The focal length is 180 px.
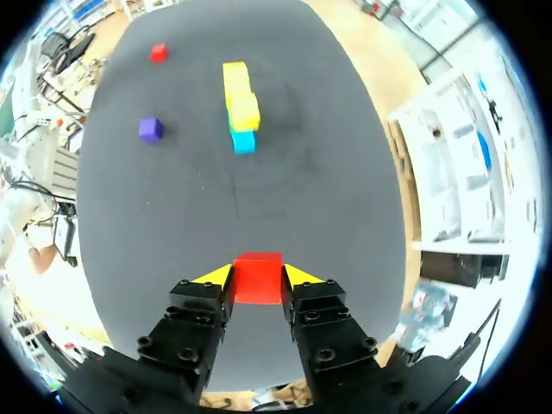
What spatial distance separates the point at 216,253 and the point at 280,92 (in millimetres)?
302

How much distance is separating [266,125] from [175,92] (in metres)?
0.19

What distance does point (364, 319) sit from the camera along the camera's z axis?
0.28 m

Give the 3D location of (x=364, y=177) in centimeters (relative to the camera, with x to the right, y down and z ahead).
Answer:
(18.8, -4.5, 30.6)

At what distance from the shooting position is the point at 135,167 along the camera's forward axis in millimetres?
251

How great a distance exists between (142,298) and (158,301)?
0.03 metres

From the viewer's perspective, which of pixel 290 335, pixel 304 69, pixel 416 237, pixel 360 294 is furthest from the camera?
pixel 416 237

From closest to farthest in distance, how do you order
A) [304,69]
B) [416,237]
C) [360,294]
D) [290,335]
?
[290,335]
[360,294]
[304,69]
[416,237]

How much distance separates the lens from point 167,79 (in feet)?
0.89

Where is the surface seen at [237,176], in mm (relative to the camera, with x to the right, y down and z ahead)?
(-41, -37, 274)

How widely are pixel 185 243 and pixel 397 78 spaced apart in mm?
2482

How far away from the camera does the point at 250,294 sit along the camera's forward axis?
0.330ft

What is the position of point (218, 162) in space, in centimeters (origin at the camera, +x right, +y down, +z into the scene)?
(-7.1, -5.9, 27.2)

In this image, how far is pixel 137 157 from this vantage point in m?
0.25

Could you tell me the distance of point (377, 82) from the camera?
1257 mm

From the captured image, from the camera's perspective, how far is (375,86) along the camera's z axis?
1.24 meters

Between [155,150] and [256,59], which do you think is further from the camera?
[256,59]

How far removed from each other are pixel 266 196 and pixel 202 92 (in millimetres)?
225

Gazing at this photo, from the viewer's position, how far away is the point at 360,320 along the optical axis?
0.917 ft

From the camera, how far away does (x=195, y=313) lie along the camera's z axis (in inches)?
2.46

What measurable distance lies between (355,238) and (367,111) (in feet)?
0.91

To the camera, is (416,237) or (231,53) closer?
(231,53)

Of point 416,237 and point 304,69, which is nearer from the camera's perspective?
point 304,69
